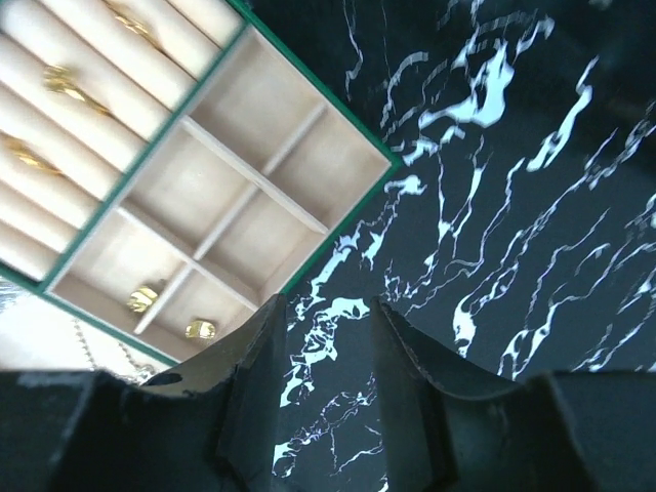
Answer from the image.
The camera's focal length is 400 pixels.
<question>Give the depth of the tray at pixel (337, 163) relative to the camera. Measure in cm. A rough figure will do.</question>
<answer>Roughly 20 cm from the viewpoint.</answer>
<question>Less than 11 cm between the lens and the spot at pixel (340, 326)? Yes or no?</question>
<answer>No.</answer>
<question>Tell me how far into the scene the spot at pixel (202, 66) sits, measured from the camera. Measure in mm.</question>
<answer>It's roughly 161 mm from the lens.</answer>
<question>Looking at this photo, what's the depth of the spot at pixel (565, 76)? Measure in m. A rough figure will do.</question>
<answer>0.22 m, roughly.</answer>
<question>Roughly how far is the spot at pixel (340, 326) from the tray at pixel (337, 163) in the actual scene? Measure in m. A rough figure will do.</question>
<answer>0.10 m or so.</answer>
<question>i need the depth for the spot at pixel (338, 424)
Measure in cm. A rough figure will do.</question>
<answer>Approximately 27 cm.</answer>
